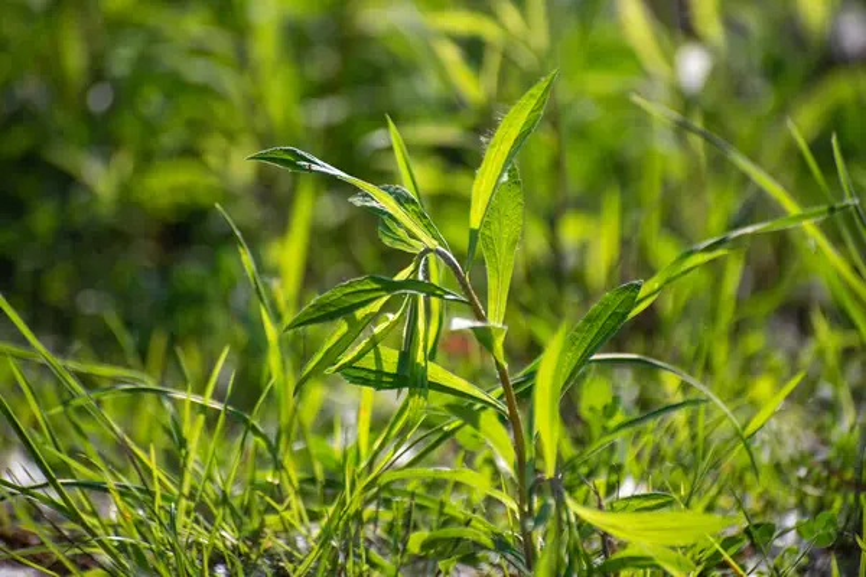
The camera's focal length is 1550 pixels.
Query: Is point (x=819, y=470) nearer the camera than point (x=484, y=179), or is it the reverse? Format: JSON
Result: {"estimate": "point (x=484, y=179)"}
Query: How far from the camera would you say the plant stem at (x=510, y=404) is in cm? Format: JSON
Result: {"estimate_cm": 55.6}
Query: What distance is the curved grass blade at (x=726, y=248) from the camera at in cm? Format: JSON
Result: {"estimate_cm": 59.7}
Query: distance camera point (x=504, y=214)
Use cm. Format: JSON
Result: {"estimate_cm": 56.8}
Query: Based on this photo, what's the distance between the curved grass blade at (x=726, y=248) and the plant stem at (x=510, y=404) in cm? Format: JSON
Result: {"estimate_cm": 11.0}
